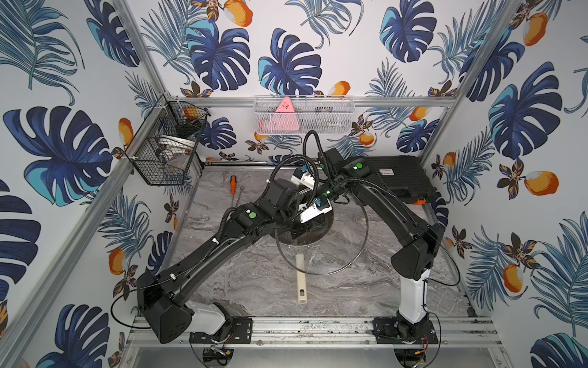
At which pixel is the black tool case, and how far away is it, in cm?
(407, 174), 112.1 cm
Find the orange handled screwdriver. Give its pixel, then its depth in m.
(233, 184), 1.150 m
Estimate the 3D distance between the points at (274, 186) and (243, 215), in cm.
9.9
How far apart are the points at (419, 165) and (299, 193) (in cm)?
90.3
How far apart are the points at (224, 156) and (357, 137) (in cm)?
72.1
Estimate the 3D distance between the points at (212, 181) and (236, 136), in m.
0.271
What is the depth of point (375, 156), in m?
1.204
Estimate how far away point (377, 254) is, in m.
0.938
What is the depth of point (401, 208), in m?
0.524
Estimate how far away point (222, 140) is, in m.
1.149
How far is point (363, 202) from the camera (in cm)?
57.1
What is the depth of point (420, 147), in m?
1.179
